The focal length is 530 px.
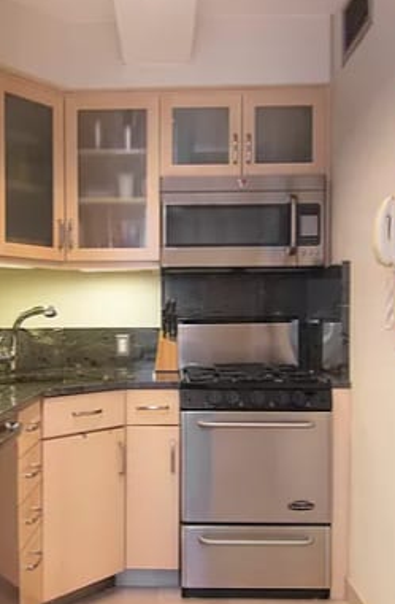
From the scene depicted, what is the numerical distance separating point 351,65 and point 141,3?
35.9 inches

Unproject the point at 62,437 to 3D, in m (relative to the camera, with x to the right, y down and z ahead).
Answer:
(-0.55, 0.55, 2.11)

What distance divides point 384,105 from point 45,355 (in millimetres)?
1989

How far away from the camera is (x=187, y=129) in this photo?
8.73ft

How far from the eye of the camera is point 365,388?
2.15m

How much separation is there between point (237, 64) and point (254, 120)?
269 millimetres

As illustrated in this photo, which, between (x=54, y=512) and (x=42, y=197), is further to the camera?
(x=42, y=197)

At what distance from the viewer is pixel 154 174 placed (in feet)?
8.64

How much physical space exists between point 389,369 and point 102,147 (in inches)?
66.3

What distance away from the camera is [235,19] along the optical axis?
8.56 ft

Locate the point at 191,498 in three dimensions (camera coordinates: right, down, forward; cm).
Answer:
(-3, 86, 230)

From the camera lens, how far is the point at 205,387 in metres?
2.30

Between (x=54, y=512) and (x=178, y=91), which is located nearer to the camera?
(x=54, y=512)

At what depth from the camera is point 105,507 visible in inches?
88.3

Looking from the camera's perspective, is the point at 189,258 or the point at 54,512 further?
the point at 189,258

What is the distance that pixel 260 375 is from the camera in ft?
8.53

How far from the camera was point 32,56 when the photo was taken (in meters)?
2.47

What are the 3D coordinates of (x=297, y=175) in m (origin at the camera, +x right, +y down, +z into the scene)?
(0.47, -0.60, 2.63)

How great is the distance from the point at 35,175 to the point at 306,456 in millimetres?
1790

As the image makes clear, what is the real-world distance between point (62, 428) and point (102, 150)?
137cm

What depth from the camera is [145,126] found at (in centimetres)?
265
